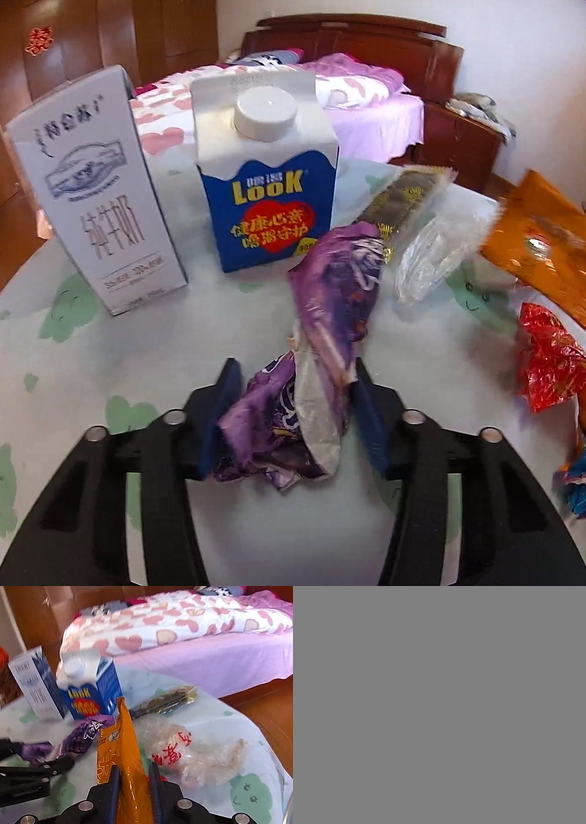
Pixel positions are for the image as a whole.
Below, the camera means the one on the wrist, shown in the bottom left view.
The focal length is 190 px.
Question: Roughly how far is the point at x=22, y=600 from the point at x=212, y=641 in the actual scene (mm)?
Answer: Approximately 3569 millimeters.

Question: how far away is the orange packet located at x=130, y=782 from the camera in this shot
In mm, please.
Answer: Close to 104 millimeters.

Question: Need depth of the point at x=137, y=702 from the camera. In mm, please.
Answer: I'd say 302 millimeters.

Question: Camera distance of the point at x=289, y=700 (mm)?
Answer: 1124 millimeters.

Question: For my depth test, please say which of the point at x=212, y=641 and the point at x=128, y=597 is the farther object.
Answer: Looks like the point at x=128, y=597.

